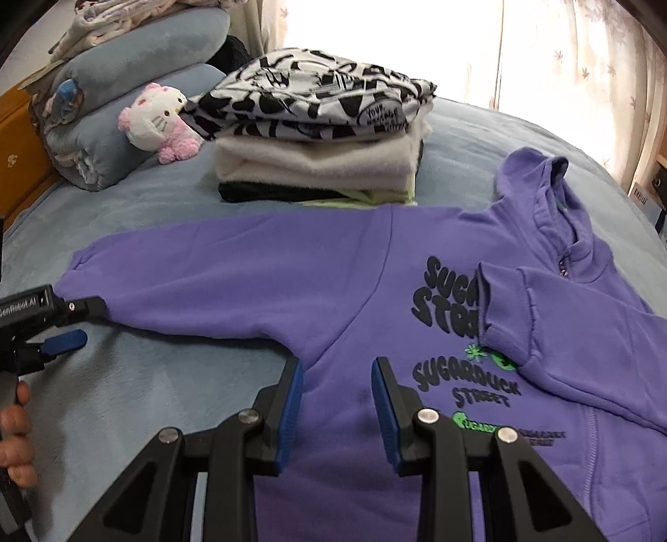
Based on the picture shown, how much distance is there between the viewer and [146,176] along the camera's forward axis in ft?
1.41

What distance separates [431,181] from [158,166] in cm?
53.0

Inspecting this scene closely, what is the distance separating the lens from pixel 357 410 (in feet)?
0.47

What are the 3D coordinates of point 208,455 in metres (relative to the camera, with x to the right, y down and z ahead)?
(-0.040, 0.056, 0.063)

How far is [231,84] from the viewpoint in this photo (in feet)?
0.84

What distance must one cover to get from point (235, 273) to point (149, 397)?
12.6 cm

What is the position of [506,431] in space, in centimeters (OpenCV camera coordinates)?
(5.4, 4.8, 6.0)

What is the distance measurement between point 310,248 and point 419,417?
0.19 meters

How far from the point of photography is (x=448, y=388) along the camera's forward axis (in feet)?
0.49

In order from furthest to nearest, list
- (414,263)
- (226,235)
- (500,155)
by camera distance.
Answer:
1. (500,155)
2. (226,235)
3. (414,263)

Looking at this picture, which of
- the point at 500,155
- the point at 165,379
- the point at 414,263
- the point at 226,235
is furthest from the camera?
the point at 500,155

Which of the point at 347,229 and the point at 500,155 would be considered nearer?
the point at 347,229

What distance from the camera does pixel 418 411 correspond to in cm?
7.5

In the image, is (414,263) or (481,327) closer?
(481,327)

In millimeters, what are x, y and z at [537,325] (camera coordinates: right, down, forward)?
(173, 42, 178)

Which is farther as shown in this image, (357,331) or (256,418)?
(357,331)

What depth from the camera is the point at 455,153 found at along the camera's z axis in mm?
436

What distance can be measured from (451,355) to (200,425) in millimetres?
175

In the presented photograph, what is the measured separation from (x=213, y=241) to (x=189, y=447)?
231 mm

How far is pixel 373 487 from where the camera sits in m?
0.11

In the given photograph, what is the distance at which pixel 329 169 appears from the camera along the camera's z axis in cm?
28.5

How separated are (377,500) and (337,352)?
0.09m

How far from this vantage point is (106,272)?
9.00 inches
